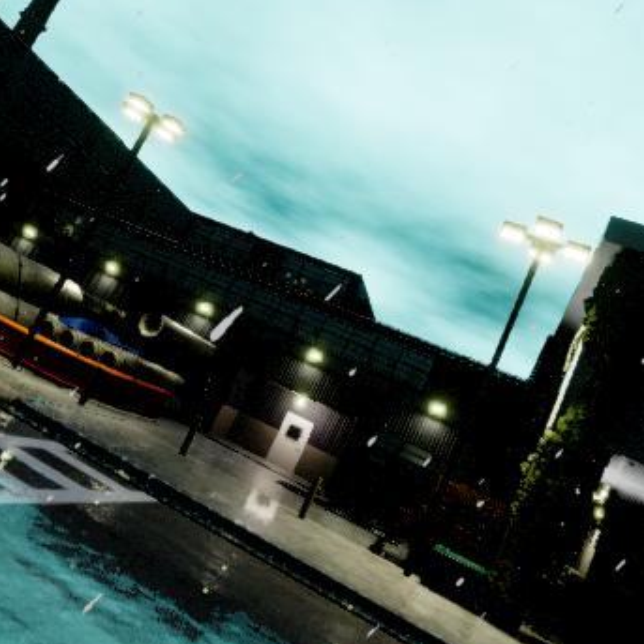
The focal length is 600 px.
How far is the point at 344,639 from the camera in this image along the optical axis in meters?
9.28

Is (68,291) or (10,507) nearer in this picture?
(10,507)

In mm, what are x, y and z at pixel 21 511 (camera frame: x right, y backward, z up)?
(-4075, -8221, -2579)

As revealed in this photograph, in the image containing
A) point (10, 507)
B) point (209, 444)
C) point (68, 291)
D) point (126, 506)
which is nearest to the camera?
point (10, 507)

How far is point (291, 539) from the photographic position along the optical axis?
521 inches

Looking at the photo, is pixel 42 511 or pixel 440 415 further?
pixel 440 415

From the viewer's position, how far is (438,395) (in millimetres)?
25625

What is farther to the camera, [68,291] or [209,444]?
[68,291]

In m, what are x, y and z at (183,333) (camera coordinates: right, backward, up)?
(-5.82, -25.26, -0.49)

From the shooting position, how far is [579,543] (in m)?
14.9

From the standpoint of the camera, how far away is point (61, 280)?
20.4 m

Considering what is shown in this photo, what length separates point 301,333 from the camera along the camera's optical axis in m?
28.0

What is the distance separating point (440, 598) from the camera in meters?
14.6

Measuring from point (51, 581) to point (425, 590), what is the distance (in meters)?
10.4

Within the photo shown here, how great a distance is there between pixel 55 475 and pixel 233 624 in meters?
4.66

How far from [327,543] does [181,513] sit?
428 cm

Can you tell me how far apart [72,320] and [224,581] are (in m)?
18.6

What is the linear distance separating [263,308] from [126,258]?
8356 millimetres

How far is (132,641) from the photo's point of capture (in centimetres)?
617

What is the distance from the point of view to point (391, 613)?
11.0m

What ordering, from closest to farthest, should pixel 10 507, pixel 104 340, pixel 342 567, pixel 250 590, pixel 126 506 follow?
pixel 10 507
pixel 250 590
pixel 126 506
pixel 342 567
pixel 104 340

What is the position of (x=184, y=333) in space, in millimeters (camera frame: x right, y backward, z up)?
(-5781, -25416, -491)

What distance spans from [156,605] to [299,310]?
70.4 ft
